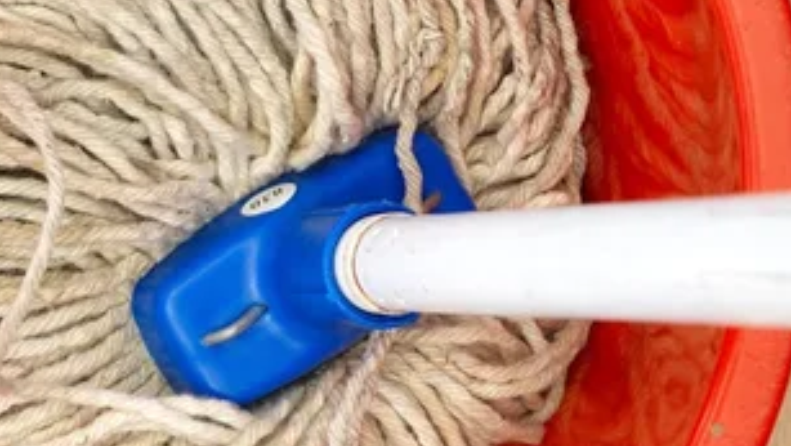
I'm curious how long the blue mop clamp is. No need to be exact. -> Roughly 0.08 meters.
